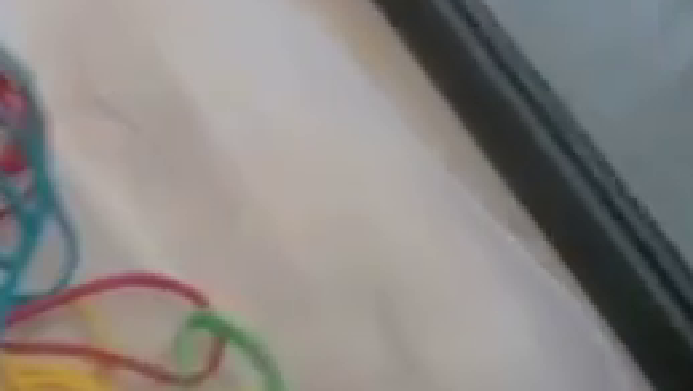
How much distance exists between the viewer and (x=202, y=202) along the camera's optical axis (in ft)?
0.79

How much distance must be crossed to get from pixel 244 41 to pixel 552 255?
12.2 cm

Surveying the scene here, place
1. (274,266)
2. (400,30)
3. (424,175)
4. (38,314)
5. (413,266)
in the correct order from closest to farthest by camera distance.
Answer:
(38,314) → (274,266) → (413,266) → (424,175) → (400,30)

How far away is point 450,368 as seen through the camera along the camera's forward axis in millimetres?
249

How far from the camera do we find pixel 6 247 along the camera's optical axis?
192mm

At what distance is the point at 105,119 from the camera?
0.788 ft

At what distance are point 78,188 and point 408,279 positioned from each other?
99 mm

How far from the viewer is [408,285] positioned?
0.26 m

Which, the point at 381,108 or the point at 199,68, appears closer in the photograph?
the point at 199,68

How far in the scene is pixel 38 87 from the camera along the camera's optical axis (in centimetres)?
23.5

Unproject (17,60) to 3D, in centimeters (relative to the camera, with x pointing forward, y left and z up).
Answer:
(23.7, 9.1, 3.8)

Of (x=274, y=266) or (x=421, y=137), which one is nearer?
(x=274, y=266)

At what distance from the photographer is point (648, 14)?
2.44 meters

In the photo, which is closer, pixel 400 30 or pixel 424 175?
pixel 424 175

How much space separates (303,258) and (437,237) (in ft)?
0.17

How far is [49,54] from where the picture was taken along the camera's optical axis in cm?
24.3

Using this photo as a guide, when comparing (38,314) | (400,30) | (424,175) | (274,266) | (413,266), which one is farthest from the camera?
(400,30)

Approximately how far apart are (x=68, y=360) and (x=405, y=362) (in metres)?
0.10

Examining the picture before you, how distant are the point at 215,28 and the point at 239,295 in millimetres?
98

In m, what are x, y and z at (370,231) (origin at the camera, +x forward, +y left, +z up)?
(0.264, -0.006, -0.011)

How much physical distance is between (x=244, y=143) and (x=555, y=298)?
11.0cm

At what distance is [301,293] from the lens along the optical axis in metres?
0.24

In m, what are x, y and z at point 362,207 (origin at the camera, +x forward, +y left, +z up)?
(0.269, -0.004, -0.004)
